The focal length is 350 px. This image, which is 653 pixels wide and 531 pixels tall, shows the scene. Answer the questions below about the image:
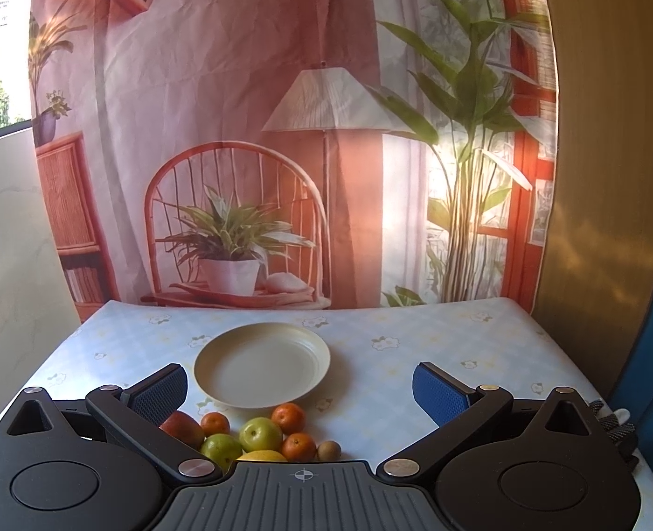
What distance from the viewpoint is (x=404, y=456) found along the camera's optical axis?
0.060 meters

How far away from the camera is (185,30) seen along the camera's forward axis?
0.532 m

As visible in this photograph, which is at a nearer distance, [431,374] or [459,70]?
[431,374]

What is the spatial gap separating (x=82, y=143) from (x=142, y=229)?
260mm

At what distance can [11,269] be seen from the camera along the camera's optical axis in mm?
756

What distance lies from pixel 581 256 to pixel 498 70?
0.428 m

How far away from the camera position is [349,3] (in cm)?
51.1

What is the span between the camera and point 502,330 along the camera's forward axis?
550 mm

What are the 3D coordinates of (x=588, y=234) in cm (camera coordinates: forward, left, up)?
(60.1, -57.4, 7.6)

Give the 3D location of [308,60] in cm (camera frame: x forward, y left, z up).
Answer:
(56.0, 2.7, 37.7)

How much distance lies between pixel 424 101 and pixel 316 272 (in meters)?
0.410

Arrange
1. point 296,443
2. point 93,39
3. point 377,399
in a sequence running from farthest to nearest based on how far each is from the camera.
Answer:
point 93,39 > point 377,399 > point 296,443

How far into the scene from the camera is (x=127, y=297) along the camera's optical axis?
2.547 feet

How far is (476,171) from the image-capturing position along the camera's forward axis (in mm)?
634

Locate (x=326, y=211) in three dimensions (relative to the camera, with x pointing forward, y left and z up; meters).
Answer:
(0.680, 0.000, 0.105)

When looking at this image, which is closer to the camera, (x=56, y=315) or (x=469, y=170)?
(x=469, y=170)

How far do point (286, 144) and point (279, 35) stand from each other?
0.712 feet

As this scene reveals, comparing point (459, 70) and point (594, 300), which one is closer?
point (459, 70)

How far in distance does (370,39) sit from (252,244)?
47.1cm

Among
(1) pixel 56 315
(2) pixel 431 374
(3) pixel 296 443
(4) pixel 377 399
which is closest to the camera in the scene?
(2) pixel 431 374

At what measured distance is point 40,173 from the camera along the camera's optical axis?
64.5 centimetres

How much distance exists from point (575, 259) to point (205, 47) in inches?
34.91

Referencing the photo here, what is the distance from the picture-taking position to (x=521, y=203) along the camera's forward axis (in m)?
0.651
